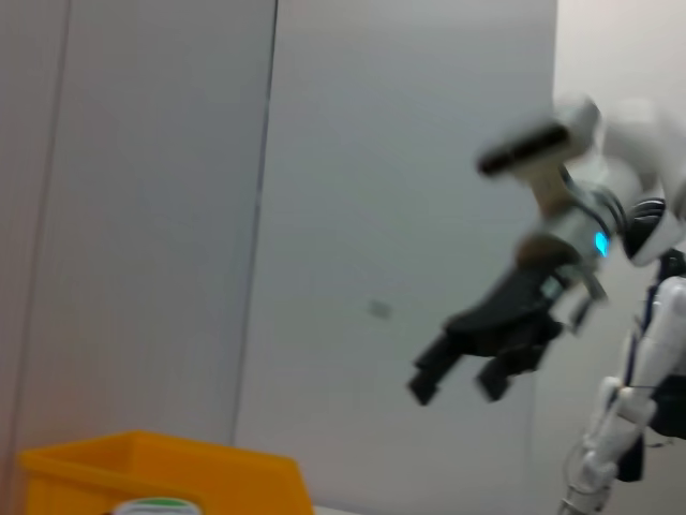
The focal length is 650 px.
Input: How far does the camera sit from the spot at pixel (651, 425)?
Output: 71.6 inches
Input: Under 19 inches from the camera, the spot at pixel (131, 176)? Reply YES or NO.
Output: NO
Input: Given the spot at pixel (631, 284) and the spot at pixel (62, 420), return the one farther from the camera.
Output: The spot at pixel (631, 284)
Input: Tell me the distance between the camera and the spot at pixel (660, 444).
Output: 83.6 inches
Input: Tell me how far it is between the spot at pixel (62, 420) and the spot at pixel (175, 342).
Output: 7.6 inches
Input: I'd like to know the distance between the spot at pixel (534, 219) and the spot at pixel (631, 284).
Output: 69.4 inches
